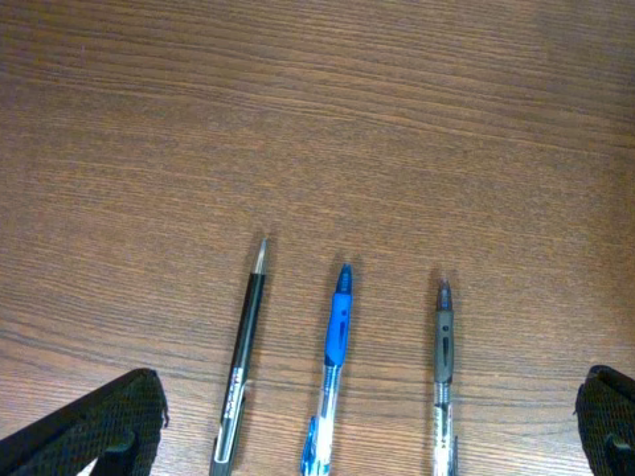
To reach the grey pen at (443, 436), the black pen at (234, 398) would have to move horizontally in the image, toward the right.
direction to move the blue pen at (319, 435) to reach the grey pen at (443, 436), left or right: right
